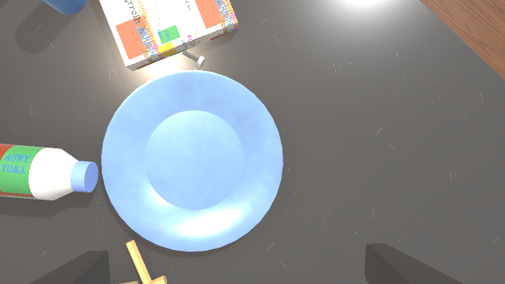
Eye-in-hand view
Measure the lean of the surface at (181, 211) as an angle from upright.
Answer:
approx. 68°
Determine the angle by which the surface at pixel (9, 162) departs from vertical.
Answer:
approx. 67°
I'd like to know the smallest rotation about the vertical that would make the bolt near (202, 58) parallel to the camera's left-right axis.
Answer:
approx. 28°
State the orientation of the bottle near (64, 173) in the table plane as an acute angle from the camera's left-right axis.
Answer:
approx. 5°
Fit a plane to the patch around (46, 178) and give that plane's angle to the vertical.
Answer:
approx. 60°
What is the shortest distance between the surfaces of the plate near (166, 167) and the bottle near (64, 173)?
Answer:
approx. 5 millimeters
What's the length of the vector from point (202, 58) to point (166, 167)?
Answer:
approx. 119 millimeters
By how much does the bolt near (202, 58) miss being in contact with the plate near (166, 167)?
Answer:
approx. 9 millimeters
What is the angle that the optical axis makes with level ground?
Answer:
approx. 89°
